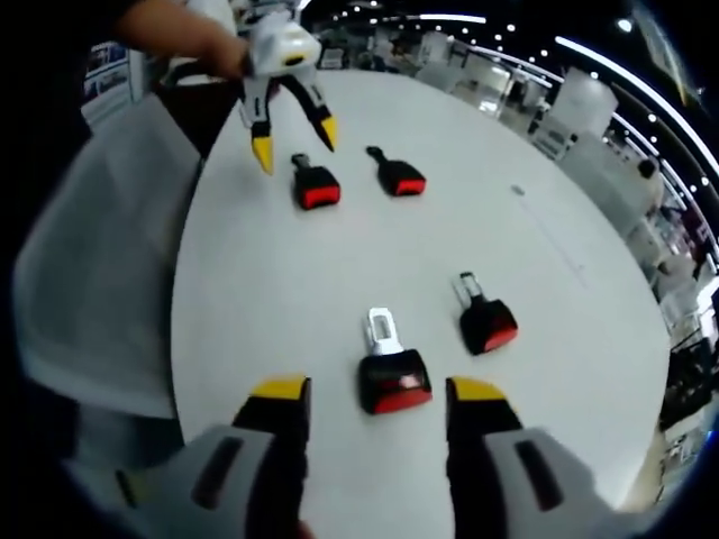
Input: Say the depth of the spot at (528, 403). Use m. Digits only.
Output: 0.172
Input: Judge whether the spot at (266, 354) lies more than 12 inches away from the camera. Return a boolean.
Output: false
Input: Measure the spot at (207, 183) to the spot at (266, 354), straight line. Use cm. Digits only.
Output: 29.3
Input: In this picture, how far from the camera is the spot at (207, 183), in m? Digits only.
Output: 0.291
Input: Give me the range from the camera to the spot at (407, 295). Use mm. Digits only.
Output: 227
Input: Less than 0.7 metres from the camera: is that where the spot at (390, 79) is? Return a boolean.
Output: false
